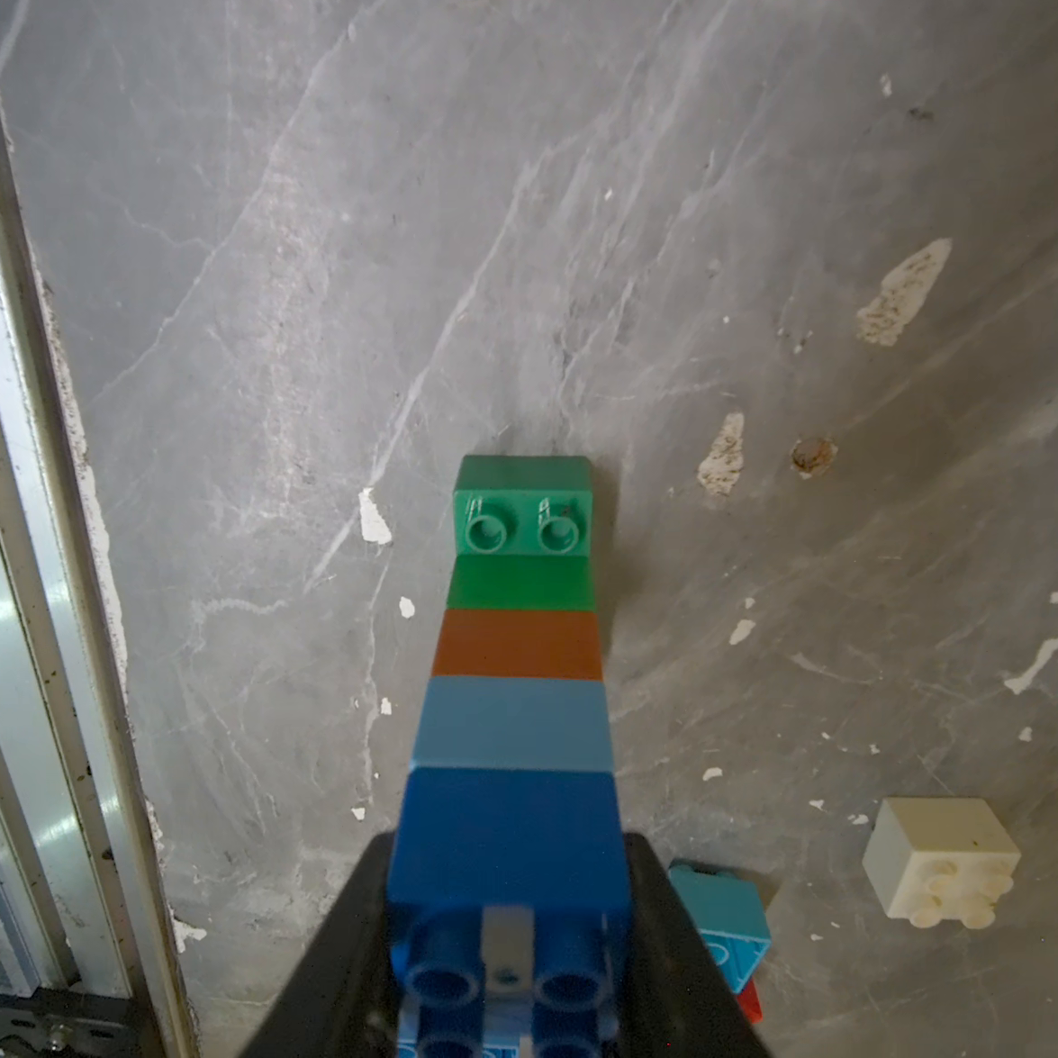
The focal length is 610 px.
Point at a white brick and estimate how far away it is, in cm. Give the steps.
Pixel: (944, 862)
Opposite edges: (940, 797), (940, 922)
Span in pixels = 922 − 797 = 125 px
True span ≈ 3.9 cm
Distance from the camera = focal length × true span ÷ span in pixels = 610 × 3.9 ÷ 125 = 19.0 cm
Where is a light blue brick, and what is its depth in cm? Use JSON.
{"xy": [722, 912], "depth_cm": 19.9}
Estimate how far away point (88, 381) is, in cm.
14.2
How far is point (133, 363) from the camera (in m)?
0.14
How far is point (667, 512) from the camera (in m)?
0.15
